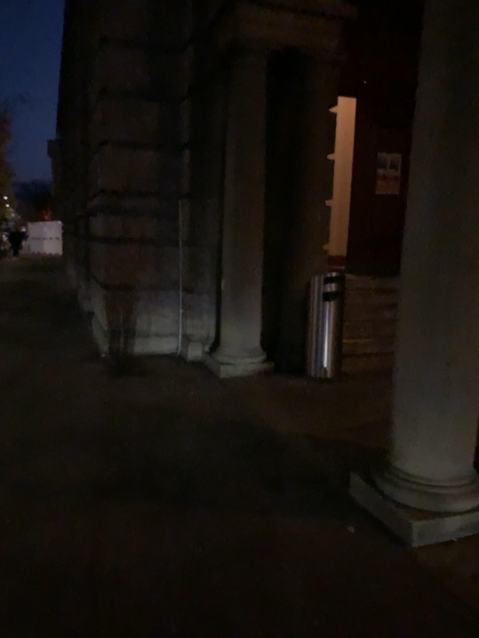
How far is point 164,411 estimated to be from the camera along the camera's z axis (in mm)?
4219

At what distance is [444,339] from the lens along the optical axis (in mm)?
2479

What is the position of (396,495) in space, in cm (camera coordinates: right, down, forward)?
(78, 91, 263)

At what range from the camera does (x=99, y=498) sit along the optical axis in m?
2.83

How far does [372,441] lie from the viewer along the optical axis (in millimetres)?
3695

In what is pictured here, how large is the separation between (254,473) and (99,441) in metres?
1.11

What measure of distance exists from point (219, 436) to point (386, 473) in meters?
1.33

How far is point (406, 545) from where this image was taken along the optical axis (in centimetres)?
244

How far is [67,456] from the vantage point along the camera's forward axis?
11.0 feet

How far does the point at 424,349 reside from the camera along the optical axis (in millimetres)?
2553

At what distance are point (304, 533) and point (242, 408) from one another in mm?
1822

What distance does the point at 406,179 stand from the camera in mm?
2574

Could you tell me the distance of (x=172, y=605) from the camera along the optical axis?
6.70 feet

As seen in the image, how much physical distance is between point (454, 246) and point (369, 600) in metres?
1.52

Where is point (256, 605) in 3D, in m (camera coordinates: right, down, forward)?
(0.07, 1.13, 2.05)

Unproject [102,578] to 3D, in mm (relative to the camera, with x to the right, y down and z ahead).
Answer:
(-557, 1089, 2188)

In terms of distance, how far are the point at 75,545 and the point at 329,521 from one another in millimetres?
1210
